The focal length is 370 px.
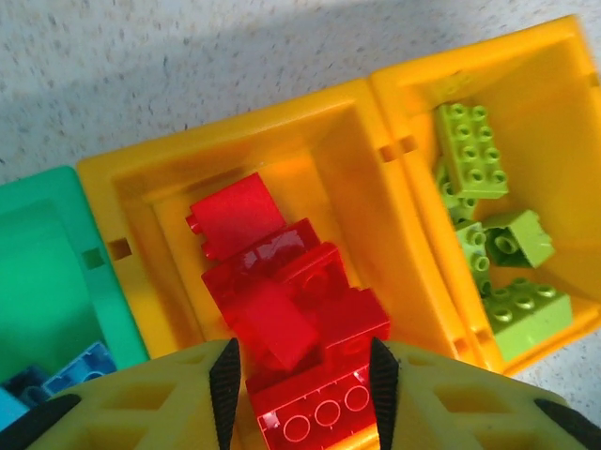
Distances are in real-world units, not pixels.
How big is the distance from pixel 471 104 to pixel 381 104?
124mm

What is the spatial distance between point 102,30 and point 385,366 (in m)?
0.234

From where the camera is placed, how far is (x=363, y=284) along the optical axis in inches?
8.52

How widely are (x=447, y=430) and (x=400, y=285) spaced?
12.1cm

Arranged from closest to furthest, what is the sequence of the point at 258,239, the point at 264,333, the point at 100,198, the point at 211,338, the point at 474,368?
the point at 474,368, the point at 100,198, the point at 264,333, the point at 258,239, the point at 211,338

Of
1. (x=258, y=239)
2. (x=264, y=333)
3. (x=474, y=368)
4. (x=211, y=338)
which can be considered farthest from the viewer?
(x=211, y=338)

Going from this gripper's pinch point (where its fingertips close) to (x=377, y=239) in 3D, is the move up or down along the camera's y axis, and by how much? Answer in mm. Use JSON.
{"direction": "up", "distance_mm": 27}

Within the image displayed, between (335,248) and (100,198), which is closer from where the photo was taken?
(100,198)

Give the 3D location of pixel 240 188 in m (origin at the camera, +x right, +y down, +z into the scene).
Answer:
(-0.030, -0.018, 0.184)

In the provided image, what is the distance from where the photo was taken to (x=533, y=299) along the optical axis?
20.3cm

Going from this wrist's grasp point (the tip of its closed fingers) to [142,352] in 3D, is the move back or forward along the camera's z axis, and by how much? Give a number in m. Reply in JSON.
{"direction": "forward", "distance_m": 0.036}

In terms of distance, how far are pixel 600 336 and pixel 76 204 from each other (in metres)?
0.340

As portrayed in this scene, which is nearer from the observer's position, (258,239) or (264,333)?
(264,333)

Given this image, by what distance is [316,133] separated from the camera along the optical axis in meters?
0.183

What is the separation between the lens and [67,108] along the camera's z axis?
0.663 ft

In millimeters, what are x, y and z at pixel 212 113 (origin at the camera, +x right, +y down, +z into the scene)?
(-53, -66, 218)

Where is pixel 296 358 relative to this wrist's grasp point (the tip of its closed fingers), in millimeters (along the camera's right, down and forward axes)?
(-3, 24, 66)

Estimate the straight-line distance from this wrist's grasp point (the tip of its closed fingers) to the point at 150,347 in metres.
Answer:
0.065

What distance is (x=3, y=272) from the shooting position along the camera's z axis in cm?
18.7

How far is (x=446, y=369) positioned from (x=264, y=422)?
0.120 m

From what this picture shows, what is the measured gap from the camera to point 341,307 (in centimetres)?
16.9

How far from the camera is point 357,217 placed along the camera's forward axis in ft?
0.624

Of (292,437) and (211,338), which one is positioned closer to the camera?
(292,437)

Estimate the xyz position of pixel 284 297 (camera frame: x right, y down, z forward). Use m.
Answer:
(-0.007, 0.033, 0.163)

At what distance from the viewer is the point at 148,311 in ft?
0.424

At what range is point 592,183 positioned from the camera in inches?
7.52

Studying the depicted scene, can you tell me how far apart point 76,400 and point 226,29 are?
0.222 meters
